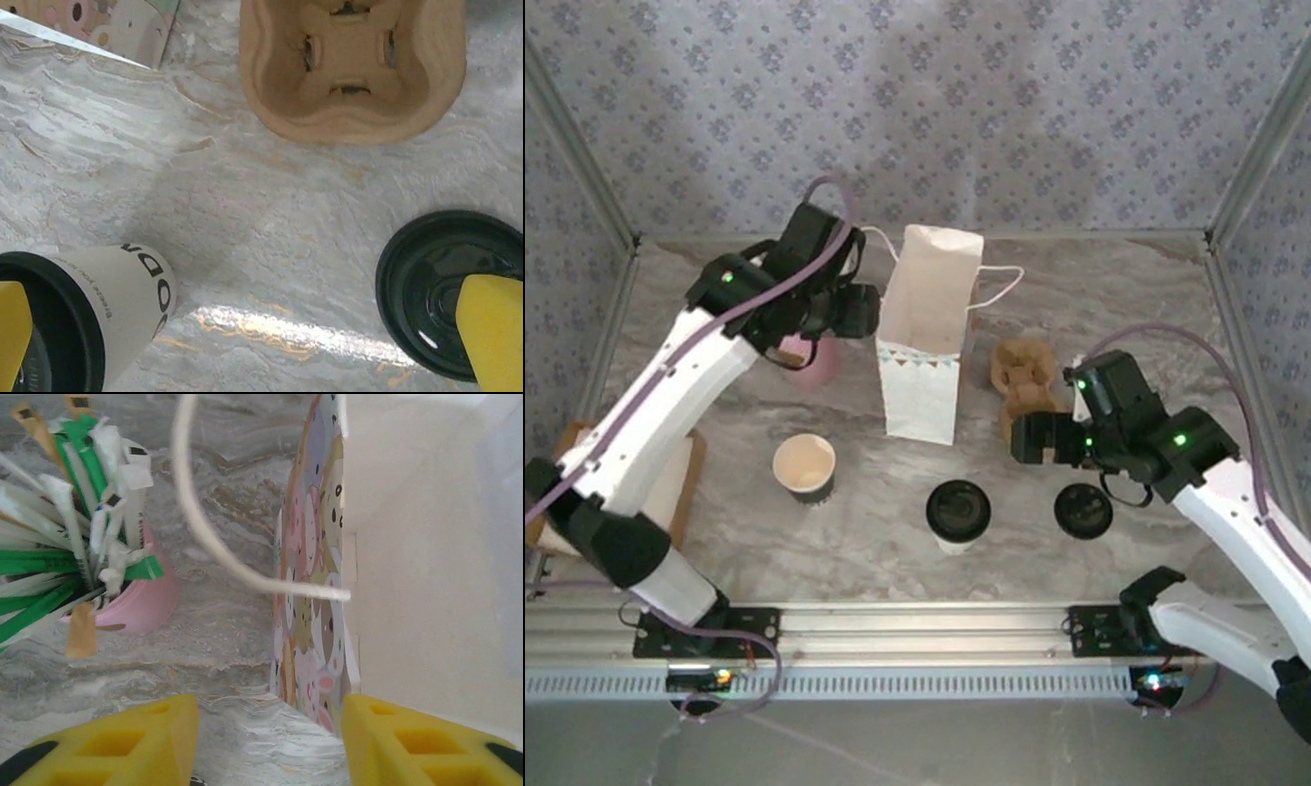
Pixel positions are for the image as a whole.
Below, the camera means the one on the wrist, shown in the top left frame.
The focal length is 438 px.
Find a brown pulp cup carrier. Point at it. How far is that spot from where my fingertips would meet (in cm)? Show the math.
Where the fingertips would meet: at (244, 299), depth ~ 9.3 cm
Brown pulp cup carrier: at (354, 33), depth ~ 24.7 cm
Forward = object depth - fingertip depth = 24.7 - 9.3 = 15.4 cm
Right of the fingertips ~ 6.4 cm
Down from the fingertips ~ -9.2 cm
Distance = sqrt(forward**2 + right**2 + down**2) = sqrt(15.4**2 + 6.4**2 + (-9.2)**2) = 19.0 cm
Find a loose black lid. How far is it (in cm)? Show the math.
Location: (439, 285)
Opposite edges: (400, 347), (508, 224)
Span in pixels = sqrt((508 - 400)**2 + (347 - 224)**2) = 164 px
Real span ~ 8.8 cm
Depth = focal length * real span / span in pixels = 438 * 8.8 / 164 = 23.5 cm
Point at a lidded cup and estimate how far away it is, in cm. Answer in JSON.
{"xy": [121, 296], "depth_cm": 21.9}
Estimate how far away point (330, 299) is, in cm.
25.9
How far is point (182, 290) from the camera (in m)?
0.287
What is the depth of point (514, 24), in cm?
23.7
